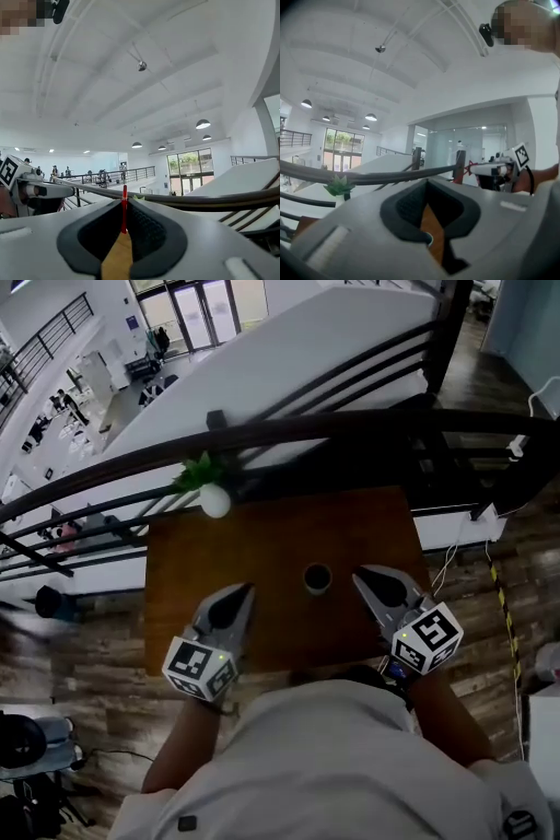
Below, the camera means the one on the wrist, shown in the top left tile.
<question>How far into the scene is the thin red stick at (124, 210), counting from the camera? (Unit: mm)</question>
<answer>Maybe 95 mm.</answer>
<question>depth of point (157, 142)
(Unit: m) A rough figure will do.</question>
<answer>Estimated at 7.77 m.</answer>
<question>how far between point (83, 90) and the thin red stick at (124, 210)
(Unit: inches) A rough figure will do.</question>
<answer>It comes to 158 in.</answer>
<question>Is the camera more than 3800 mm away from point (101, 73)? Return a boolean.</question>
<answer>false</answer>
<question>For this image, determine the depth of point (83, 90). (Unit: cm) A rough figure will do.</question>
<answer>Estimated at 312 cm.</answer>
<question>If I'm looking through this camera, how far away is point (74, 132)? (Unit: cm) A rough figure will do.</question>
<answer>Close to 439 cm.</answer>
